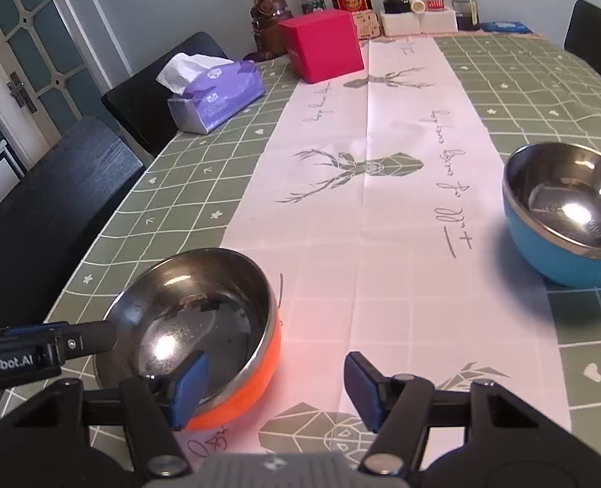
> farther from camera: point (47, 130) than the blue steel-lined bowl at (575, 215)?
Yes.
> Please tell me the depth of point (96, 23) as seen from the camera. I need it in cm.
94 centimetres.
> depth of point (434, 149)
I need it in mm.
396 millimetres.
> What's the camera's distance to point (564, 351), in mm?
199 millimetres.
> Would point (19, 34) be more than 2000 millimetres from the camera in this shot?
No.
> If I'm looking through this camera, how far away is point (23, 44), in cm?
113 centimetres.
